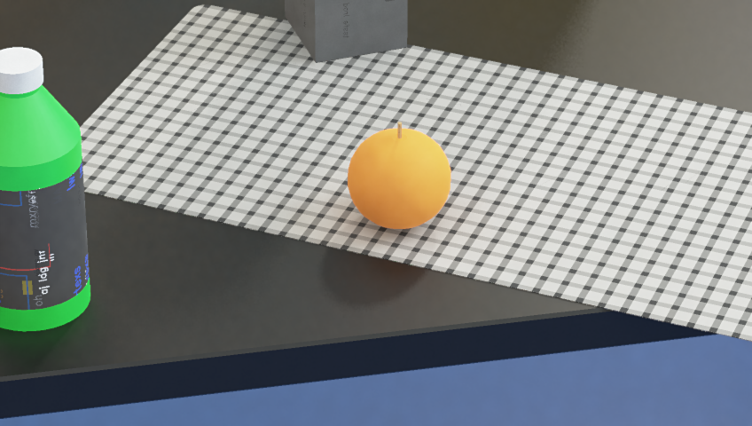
Question: How far away from the viewer does pixel (520, 67) sit? Reply in plain English.
Answer: I'd estimate 197 cm.

Question: Find out if pixel (372, 376) is farther than 100 cm from the camera
True or false?
Answer: true

Question: depth from camera for pixel (34, 245)
Reply in plain English.
Answer: 168 cm.

Question: Tell me if pixel (54, 196) is beyond 80 cm from the camera. True or false?
Answer: true

